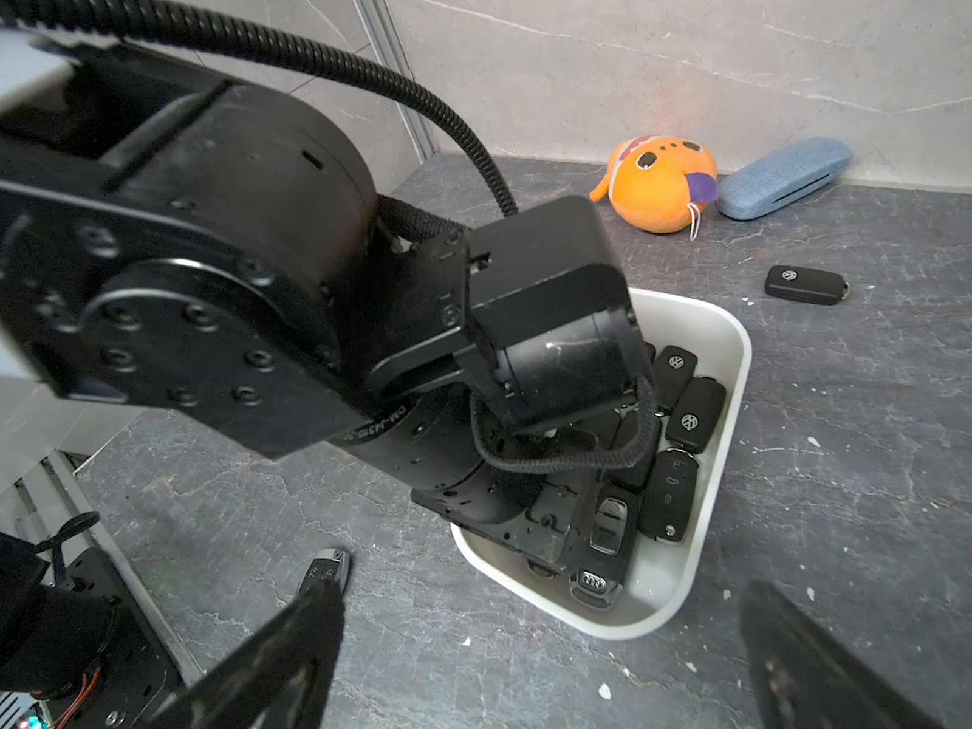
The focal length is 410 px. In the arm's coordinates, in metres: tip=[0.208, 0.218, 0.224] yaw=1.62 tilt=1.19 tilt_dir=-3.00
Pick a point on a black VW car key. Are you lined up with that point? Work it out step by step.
Black VW car key: pixel (667, 499)
Where the gripper would land if lowered vertically: (621, 692)
Offset right in the picture ≈ 0.046 m
Offset up in the picture ≈ 0.104 m
Picture right, in the arm's axes = (cos(yaw), sin(yaw)) = (cos(1.62), sin(1.62)) = (-0.049, 0.999)
Picture up, in the arm's axes = (-sin(yaw), cos(yaw)) = (-0.999, -0.049)
Move = offset right × picture right + offset up × picture up = 0.046 × (-0.049, 0.999) + 0.104 × (-0.999, -0.049) = (-0.106, 0.041) m
New position = tip + move = (0.208, 0.218) + (-0.106, 0.041) = (0.102, 0.259) m
Distance to move = √((-0.106)² + 0.041²) = 0.114 m
Lined up (within 0.02 m)? 0.114 ≥ 0.02, so no
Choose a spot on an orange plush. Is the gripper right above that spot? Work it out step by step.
Orange plush: pixel (660, 183)
Where the gripper would land if lowered vertically: (621, 692)
Offset right in the picture ≈ 0.091 m
Offset up in the picture ≈ 0.398 m
Picture right, in the arm's axes = (cos(yaw), sin(yaw)) = (cos(1.62), sin(1.62)) = (-0.049, 0.999)
Picture up, in the arm's axes = (-sin(yaw), cos(yaw)) = (-0.999, -0.049)
Move = offset right × picture right + offset up × picture up = 0.091 × (-0.049, 0.999) + 0.398 × (-0.999, -0.049) = (-0.402, 0.071) m
New position = tip + move = (0.208, 0.218) + (-0.402, 0.071) = (-0.194, 0.289) m
Distance to move = √((-0.402)² + 0.071²) = 0.408 m
Lined up (within 0.02 m)? 0.408 ≥ 0.02, so no
